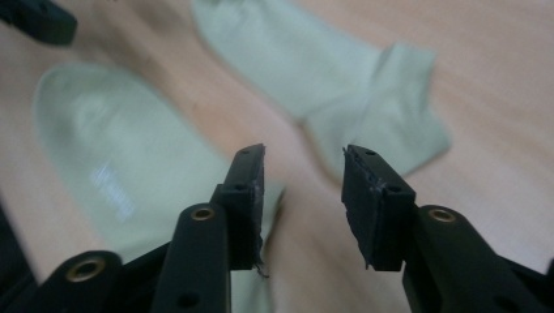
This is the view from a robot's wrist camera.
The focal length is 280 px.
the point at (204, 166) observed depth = 16.8 cm
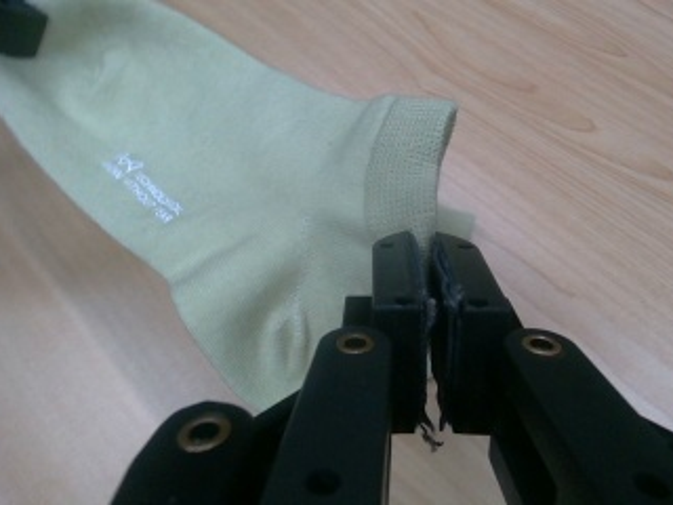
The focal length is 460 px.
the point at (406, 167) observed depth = 10.4 cm
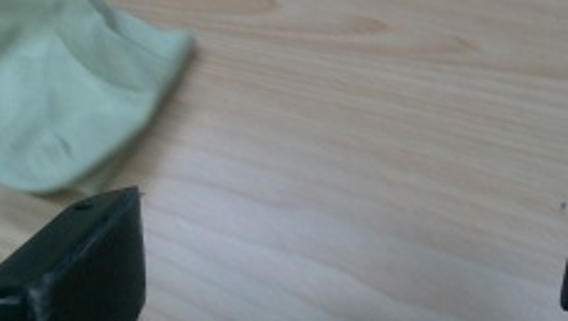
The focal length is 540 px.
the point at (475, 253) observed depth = 16.2 cm
